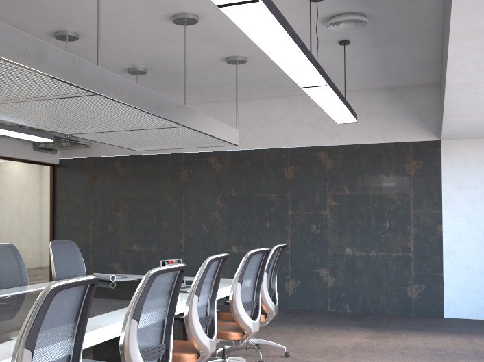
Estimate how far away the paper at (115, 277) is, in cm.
670.4
